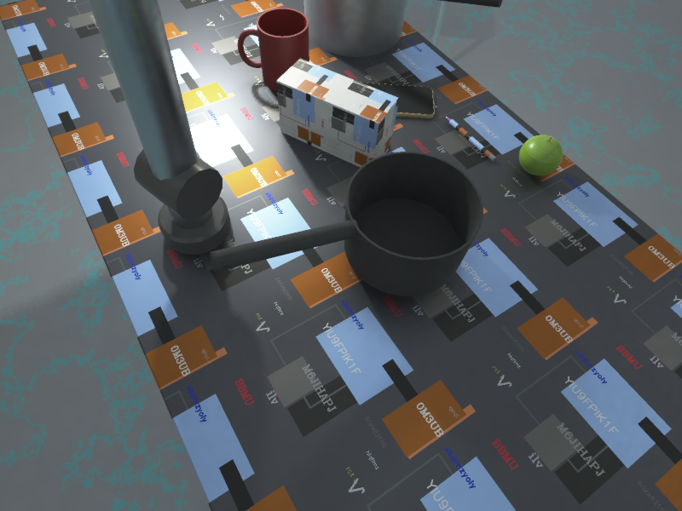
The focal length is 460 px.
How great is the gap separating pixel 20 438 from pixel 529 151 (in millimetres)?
1565

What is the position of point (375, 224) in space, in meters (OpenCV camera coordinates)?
(0.049, -0.045, 0.656)

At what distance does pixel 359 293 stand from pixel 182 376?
0.237 meters

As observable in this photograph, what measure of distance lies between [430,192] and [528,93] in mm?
1986

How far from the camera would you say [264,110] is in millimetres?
781

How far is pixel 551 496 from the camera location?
0.480 metres

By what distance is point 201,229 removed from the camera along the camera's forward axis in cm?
60.1

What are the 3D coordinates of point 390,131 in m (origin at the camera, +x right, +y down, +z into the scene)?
(0.077, -0.191, 0.703)

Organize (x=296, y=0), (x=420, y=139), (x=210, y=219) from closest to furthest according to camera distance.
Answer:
(x=210, y=219), (x=420, y=139), (x=296, y=0)

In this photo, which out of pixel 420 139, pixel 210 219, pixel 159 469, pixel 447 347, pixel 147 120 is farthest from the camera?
pixel 159 469

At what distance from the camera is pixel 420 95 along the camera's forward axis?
80.5cm

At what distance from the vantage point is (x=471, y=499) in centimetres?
47.5

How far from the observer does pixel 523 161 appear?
27.65 inches

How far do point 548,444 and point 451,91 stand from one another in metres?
0.600

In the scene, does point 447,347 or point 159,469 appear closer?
point 447,347

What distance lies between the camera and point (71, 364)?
1.478 m

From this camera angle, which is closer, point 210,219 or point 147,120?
point 147,120

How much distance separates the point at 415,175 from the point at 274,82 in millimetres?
329

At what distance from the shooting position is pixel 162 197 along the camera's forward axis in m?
0.533

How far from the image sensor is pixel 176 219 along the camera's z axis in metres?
0.587

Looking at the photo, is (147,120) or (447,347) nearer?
(147,120)

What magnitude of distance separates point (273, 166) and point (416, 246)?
0.257 meters

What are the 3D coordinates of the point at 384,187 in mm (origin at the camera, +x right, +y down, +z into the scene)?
(62, -97, 657)
